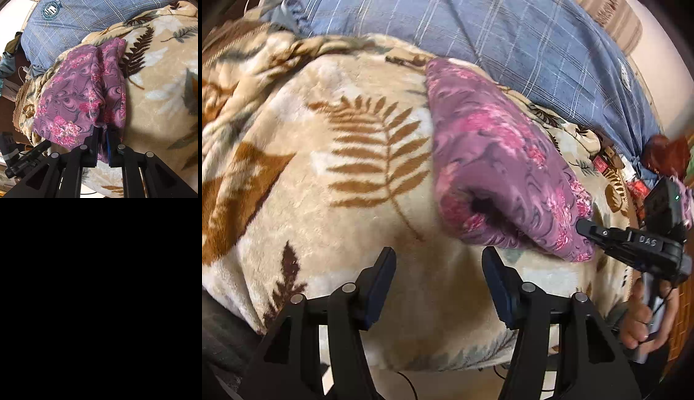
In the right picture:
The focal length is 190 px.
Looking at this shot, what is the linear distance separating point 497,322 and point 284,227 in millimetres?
186

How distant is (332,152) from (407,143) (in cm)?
7.0

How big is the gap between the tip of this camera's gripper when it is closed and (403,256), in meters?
0.027

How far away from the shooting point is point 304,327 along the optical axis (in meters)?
0.047

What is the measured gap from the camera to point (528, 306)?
0.063 meters

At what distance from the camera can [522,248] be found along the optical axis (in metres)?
0.166

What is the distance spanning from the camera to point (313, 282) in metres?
0.099

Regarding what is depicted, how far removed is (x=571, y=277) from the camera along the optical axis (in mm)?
181

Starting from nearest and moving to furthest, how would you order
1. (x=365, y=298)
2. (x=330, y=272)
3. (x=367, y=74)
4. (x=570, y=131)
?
(x=365, y=298) → (x=330, y=272) → (x=367, y=74) → (x=570, y=131)

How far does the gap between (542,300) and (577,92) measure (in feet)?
1.839

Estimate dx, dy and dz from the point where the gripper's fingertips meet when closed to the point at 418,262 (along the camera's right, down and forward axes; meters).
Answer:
(-0.015, 0.009, 0.000)

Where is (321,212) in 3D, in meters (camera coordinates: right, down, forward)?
(-0.088, 0.008, 0.119)

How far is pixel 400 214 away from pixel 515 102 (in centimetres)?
36.8

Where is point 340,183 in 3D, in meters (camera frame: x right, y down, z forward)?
(-0.077, -0.014, 0.132)

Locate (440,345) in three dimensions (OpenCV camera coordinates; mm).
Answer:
(0, 106, 111)

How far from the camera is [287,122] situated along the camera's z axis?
130mm

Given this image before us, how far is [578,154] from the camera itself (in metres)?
0.375

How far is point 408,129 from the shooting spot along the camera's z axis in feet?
0.583

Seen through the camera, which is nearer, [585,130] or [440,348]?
[440,348]

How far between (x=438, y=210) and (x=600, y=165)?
0.545 metres

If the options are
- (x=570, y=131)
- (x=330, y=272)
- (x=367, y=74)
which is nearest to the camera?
(x=330, y=272)

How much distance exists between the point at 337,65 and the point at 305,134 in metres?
0.123

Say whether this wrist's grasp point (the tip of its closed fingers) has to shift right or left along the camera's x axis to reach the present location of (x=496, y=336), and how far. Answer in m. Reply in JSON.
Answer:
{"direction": "right", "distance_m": 0.047}

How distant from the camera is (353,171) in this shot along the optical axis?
0.140 metres

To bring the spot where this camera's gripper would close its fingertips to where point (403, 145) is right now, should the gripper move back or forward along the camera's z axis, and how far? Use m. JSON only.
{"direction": "forward", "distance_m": 0.037}

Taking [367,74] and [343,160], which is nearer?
[343,160]
